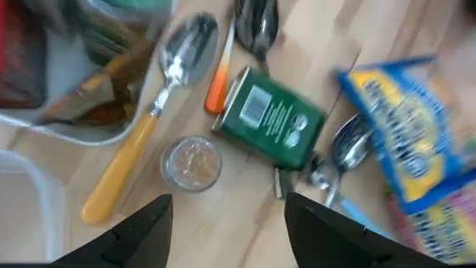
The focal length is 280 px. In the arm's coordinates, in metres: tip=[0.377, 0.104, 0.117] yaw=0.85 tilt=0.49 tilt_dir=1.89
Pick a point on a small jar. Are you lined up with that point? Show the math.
Small jar: at (190, 163)
Where the gripper would land: (192, 193)
Error right in the image: about -0.002 m
Error up in the image: about 0.020 m
Image right, in the arm's axes = (cos(yaw), sin(yaw)) = (cos(0.85), sin(0.85)) = (0.660, 0.751)
Image up, in the arm's axes = (-sin(yaw), cos(yaw)) = (-0.751, 0.660)
Move = error right * image right + error up * image up = -0.002 * (0.660, 0.751) + 0.020 * (-0.751, 0.660) = (-0.016, 0.012) m
New position = tip + move = (0.377, 0.104) + (-0.016, 0.012) = (0.361, 0.116) m
Distance to move = sqrt((-0.016)^2 + 0.012^2) = 0.02000 m
Lined up (within 0.02 m)? 0.02000 >= 0.02, so no
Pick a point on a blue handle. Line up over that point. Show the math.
Blue handle: at (351, 209)
Where the gripper would land: (192, 193)
Error right in the image: about 0.171 m
Error up in the image: about -0.022 m
Image right, in the arm's axes = (cos(yaw), sin(yaw)) = (cos(0.85), sin(0.85)) = (0.660, 0.751)
Image up, in the arm's axes = (-sin(yaw), cos(yaw)) = (-0.751, 0.660)
Move = error right * image right + error up * image up = 0.171 * (0.660, 0.751) + (-0.022) * (-0.751, 0.660) = (0.129, 0.114) m
New position = tip + move = (0.377, 0.104) + (0.129, 0.114) = (0.506, 0.218) m
Distance to move = sqrt(0.129^2 + 0.114^2) = 0.172 m
Already lined up (within 0.02 m)? 0.172 >= 0.02, so no
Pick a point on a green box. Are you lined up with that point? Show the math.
Green box: at (269, 119)
Where the gripper would land: (192, 193)
Error right in the image: about 0.070 m
Error up in the image: about 0.058 m
Image right, in the arm's axes = (cos(yaw), sin(yaw)) = (cos(0.85), sin(0.85)) = (0.660, 0.751)
Image up, in the arm's axes = (-sin(yaw), cos(yaw)) = (-0.751, 0.660)
Move = error right * image right + error up * image up = 0.070 * (0.660, 0.751) + 0.058 * (-0.751, 0.660) = (0.003, 0.091) m
New position = tip + move = (0.377, 0.104) + (0.003, 0.091) = (0.380, 0.195) m
Distance to move = sqrt(0.003^2 + 0.091^2) = 0.091 m
Lined up (within 0.02 m)? 0.091 >= 0.02, so no
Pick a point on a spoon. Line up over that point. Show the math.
Spoon: at (188, 51)
Where the gripper would land: (192, 193)
Error right in the image: about 0.004 m
Error up in the image: about 0.112 m
Image right, in the arm's axes = (cos(yaw), sin(yaw)) = (cos(0.85), sin(0.85)) = (0.660, 0.751)
Image up, in the arm's axes = (-sin(yaw), cos(yaw)) = (-0.751, 0.660)
Move = error right * image right + error up * image up = 0.004 * (0.660, 0.751) + 0.112 * (-0.751, 0.660) = (-0.081, 0.077) m
New position = tip + move = (0.377, 0.104) + (-0.081, 0.077) = (0.296, 0.181) m
Distance to move = sqrt((-0.081)^2 + 0.077^2) = 0.112 m
Already lined up (within 0.02 m)? 0.112 >= 0.02, so no
